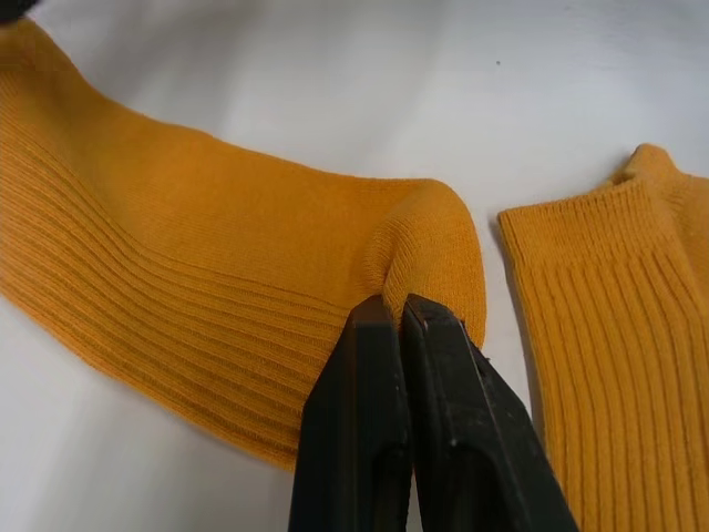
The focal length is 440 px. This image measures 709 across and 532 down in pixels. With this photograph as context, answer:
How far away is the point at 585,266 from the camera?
4.63 inches

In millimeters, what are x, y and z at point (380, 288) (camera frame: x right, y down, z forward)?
(6, 6, 103)

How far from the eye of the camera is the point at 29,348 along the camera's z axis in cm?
11.0

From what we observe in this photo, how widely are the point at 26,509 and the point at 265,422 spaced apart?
5.8 centimetres

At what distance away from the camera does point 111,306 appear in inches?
4.38

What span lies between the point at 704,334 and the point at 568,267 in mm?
34

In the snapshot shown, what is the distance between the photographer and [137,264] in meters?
0.118

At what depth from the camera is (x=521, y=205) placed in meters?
0.134

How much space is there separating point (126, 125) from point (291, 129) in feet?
0.182

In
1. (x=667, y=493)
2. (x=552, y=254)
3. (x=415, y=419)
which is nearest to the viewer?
(x=415, y=419)

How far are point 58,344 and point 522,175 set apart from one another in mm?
142

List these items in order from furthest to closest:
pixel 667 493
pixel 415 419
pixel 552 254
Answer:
pixel 552 254 → pixel 667 493 → pixel 415 419

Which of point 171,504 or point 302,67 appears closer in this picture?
point 171,504

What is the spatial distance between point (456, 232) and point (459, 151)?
0.163 ft

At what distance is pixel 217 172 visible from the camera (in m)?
0.135

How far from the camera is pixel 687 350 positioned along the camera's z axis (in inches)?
4.01

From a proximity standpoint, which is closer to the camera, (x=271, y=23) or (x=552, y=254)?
(x=552, y=254)

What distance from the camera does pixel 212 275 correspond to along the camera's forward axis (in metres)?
0.115

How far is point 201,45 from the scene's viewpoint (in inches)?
7.19

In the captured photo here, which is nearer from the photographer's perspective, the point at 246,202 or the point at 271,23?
the point at 246,202

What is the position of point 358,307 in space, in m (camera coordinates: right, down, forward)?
(0.001, 0.009, 0.088)

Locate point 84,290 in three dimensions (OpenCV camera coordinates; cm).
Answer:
(-7.0, 0.7, 11.2)

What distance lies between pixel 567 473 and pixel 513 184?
0.085 m
